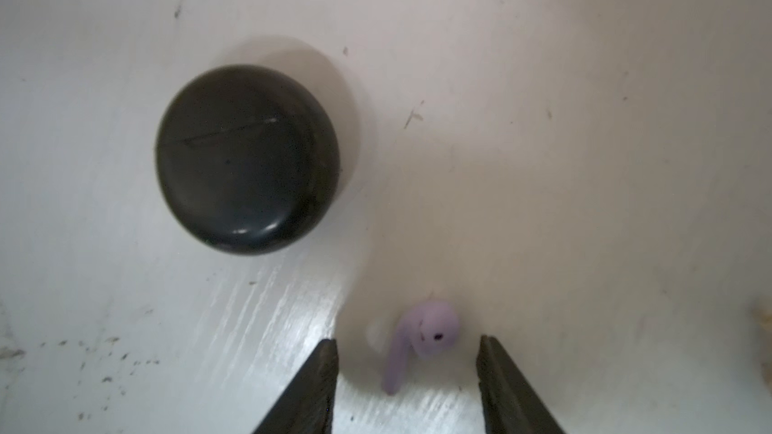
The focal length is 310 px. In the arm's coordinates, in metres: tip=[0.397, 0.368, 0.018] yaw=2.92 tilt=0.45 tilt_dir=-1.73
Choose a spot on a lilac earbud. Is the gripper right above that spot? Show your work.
Lilac earbud: pixel (428, 327)
Where the gripper would land: (405, 347)
Gap right in the picture ≈ 0.007 m
Gap up in the picture ≈ 0.009 m
Picture right, in the arm's axes = (cos(yaw), sin(yaw)) = (cos(2.92), sin(2.92)) = (-0.976, 0.220)
Picture up, in the arm's axes = (-sin(yaw), cos(yaw)) = (-0.220, -0.976)
Move = gap right · picture right + gap up · picture up = 0.007 · (-0.976, 0.220) + 0.009 · (-0.220, -0.976) = (-0.009, -0.007) m
Target = tip + move = (0.397, 0.368) + (-0.009, -0.007) = (0.388, 0.361) m
Length of the move = √((-0.009)² + (-0.007)²) = 0.011 m
Lined up (within 0.02 m)? 0.011 < 0.02, so yes
